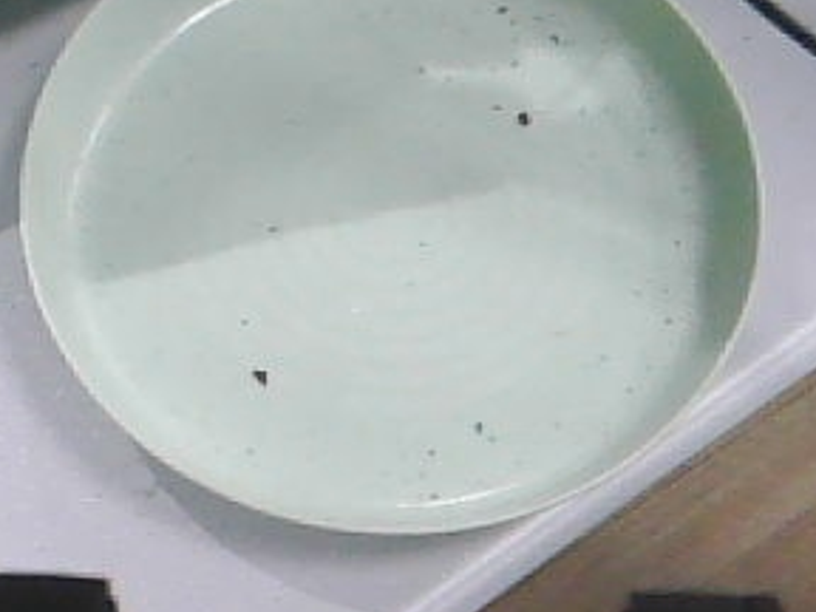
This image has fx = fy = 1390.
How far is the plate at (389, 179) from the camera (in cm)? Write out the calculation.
True size ~ 18.4 cm
Edges: (24, 209), (757, 209)
Size in the image = 757 - 24 = 733 px
Depth = focal length * true size / size in the image = 1390 * 18.4 / 733 = 34.9 cm
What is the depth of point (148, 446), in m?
0.321
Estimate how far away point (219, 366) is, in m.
0.345
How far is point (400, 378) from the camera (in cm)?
34.5
